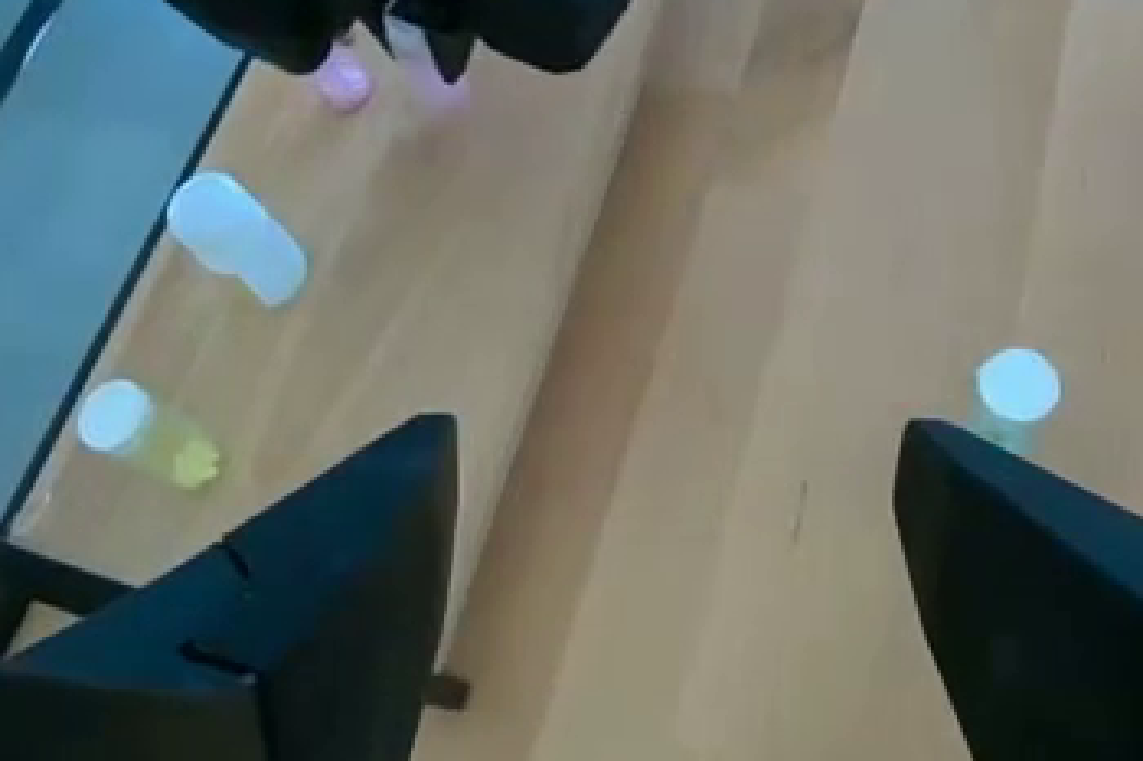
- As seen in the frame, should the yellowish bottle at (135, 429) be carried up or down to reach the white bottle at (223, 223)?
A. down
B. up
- B. up
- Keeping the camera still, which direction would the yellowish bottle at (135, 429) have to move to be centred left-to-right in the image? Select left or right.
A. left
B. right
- B. right
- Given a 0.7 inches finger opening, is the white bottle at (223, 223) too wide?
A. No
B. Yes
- B. Yes
